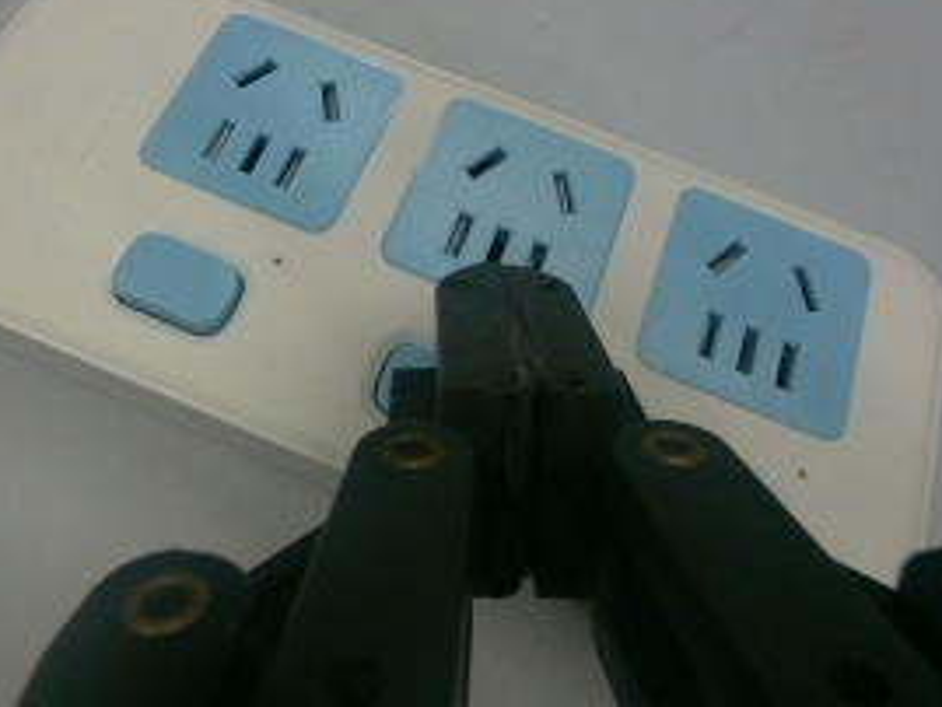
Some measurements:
- Any idea how wide the blue switch button located at <176, 281> is? (Unit: mm)
- Around 12 mm.
- Please determine how far apart the blue switch button located at <176, 281> and the power strip located at <190, 194> are. (Unit: mm)
- Around 16 mm.
- please estimate depth for the power strip
(Unit: mm)
- Around 120 mm.
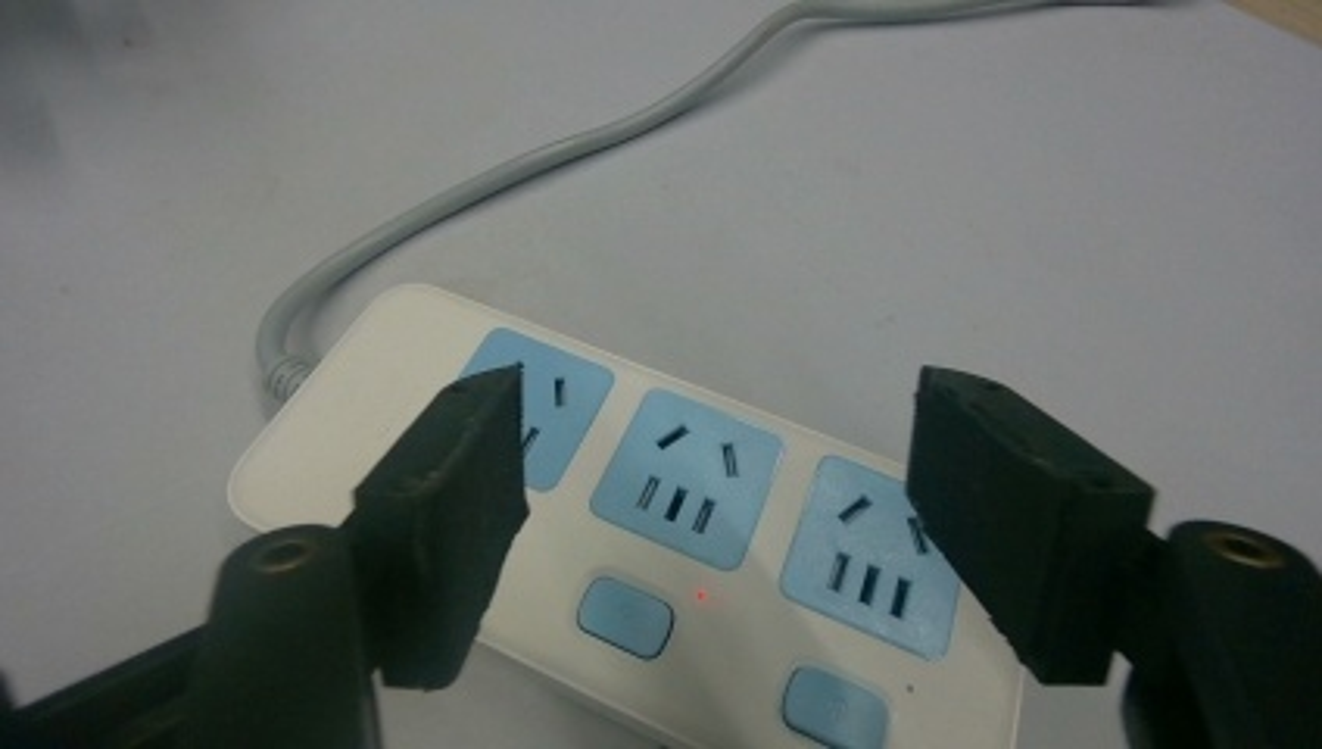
- Please determine how far apart the power strip located at <731, 594> and the blue switch button located at <625, 616> are. (Unit: mm)
- Around 21 mm.
- please estimate depth for the power strip
(Unit: mm)
- Around 134 mm.
